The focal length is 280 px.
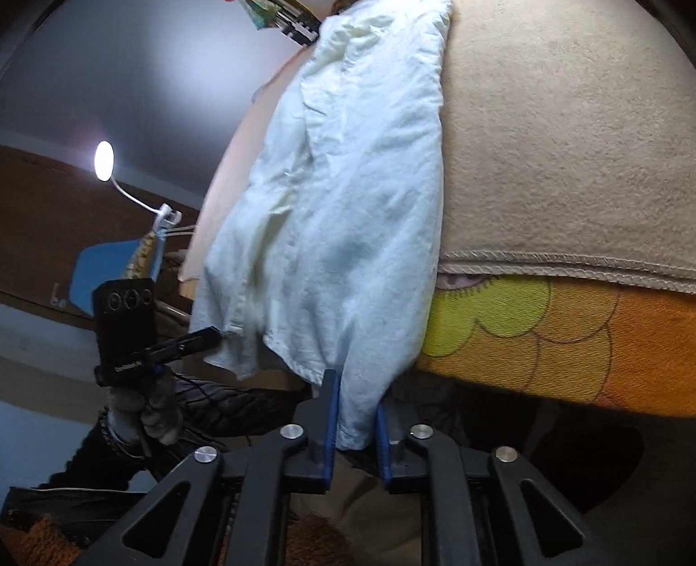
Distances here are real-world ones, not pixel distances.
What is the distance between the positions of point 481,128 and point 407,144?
42 mm

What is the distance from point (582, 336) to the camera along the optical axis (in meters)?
0.069

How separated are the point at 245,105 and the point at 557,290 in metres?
1.026

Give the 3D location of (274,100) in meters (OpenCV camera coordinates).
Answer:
(-0.139, -0.352, 0.440)

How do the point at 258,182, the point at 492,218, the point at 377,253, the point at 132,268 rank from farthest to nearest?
the point at 132,268 → the point at 258,182 → the point at 377,253 → the point at 492,218

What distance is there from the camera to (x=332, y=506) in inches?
11.65

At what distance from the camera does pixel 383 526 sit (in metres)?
0.243

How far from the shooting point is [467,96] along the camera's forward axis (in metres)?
0.130

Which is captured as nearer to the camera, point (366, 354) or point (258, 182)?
point (366, 354)

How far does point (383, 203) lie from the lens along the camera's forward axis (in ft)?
0.424

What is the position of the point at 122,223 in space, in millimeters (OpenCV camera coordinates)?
(-1363, -392, 1264)

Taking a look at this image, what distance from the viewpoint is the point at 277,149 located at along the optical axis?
0.843 feet

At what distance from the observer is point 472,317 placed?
102 mm

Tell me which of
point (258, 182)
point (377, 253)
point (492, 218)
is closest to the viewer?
point (492, 218)

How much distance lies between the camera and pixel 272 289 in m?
0.179

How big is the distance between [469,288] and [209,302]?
20.4cm

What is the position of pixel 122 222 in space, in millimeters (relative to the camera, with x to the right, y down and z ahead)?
(-1358, -397, 1263)

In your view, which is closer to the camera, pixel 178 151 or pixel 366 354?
pixel 366 354

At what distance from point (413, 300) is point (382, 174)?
0.230 feet

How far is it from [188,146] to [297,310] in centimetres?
132.9

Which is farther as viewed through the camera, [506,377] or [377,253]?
[377,253]

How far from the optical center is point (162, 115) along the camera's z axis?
79.6cm

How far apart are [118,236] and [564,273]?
190.6cm
